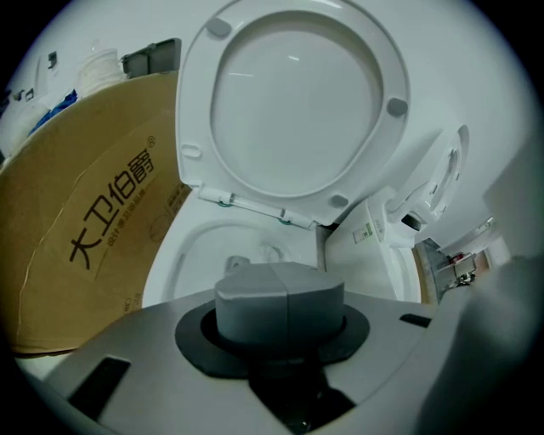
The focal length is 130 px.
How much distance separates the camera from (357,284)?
0.50 meters

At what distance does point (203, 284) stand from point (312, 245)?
31.5cm

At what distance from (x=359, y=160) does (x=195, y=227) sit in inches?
13.59

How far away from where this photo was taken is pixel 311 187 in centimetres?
23.6

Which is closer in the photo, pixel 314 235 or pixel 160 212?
pixel 314 235

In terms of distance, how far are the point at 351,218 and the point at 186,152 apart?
2.387ft

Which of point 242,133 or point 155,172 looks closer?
point 242,133

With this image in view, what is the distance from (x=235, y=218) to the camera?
12.04 inches

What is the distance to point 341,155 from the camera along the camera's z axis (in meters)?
0.19

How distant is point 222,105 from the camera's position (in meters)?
0.15

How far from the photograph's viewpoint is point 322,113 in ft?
0.49

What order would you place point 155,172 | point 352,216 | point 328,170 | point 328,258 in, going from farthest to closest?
point 328,258 → point 352,216 → point 155,172 → point 328,170

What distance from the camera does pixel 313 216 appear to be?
0.970 ft

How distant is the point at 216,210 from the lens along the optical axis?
294 mm

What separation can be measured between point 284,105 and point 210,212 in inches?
10.27

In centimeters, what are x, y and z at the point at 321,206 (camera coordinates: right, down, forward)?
(10.6, -2.7, 26.7)

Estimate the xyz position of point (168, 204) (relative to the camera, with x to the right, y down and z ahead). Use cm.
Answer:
(-42.3, -5.8, 43.9)

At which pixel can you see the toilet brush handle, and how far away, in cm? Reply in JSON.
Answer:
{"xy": [280, 293], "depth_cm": 5.2}
